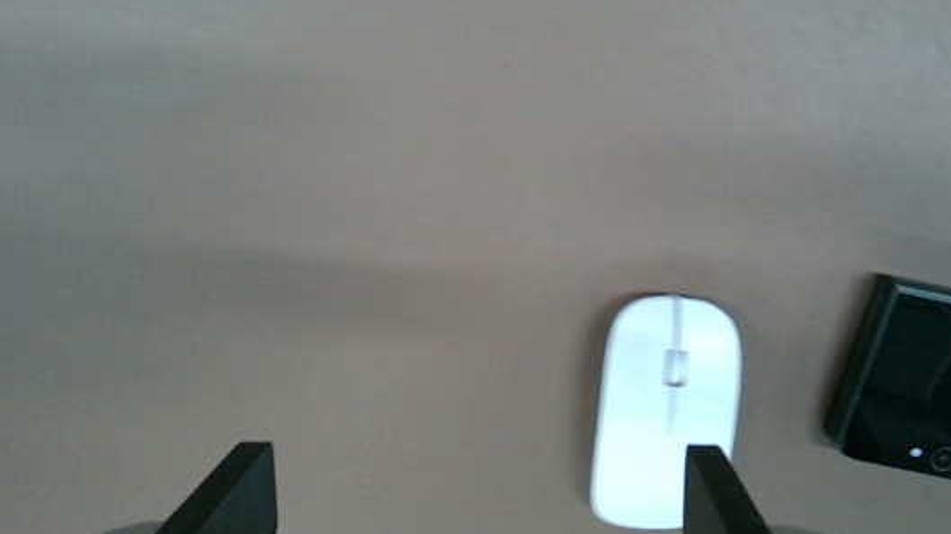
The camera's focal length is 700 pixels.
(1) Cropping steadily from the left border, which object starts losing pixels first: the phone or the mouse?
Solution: The mouse.
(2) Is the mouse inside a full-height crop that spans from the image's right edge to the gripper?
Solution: Yes.
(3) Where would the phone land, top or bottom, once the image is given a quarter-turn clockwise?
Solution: Bottom.
